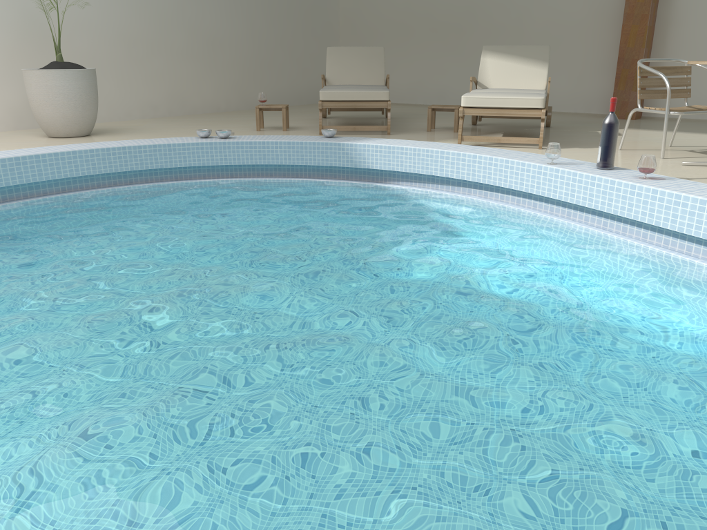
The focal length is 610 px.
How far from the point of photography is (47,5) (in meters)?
6.64

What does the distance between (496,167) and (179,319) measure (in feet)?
8.86

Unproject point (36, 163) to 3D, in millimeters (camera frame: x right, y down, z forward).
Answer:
(-2348, -755, 4541)

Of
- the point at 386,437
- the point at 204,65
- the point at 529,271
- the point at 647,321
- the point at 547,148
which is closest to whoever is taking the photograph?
the point at 386,437

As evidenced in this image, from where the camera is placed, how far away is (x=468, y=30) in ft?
29.2

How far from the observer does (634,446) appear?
169 cm

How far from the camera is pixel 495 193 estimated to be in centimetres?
454

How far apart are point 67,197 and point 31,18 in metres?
3.07

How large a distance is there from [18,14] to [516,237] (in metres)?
5.84

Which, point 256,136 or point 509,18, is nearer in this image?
point 256,136

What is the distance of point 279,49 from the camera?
9.36 metres

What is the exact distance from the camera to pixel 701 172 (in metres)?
4.17

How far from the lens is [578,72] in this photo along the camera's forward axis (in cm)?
811

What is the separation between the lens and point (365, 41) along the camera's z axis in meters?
10.1

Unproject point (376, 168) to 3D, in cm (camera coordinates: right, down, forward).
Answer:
(19, -80, 504)

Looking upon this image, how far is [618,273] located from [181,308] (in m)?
2.09

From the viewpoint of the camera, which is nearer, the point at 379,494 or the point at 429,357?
the point at 379,494

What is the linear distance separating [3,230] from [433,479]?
10.9 ft

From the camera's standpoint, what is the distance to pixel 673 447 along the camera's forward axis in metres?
1.68

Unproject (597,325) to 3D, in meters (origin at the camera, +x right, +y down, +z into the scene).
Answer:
(0.97, 0.24, 2.44)

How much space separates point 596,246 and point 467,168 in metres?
1.37

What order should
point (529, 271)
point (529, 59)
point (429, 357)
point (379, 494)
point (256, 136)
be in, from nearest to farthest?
1. point (379, 494)
2. point (429, 357)
3. point (529, 271)
4. point (256, 136)
5. point (529, 59)
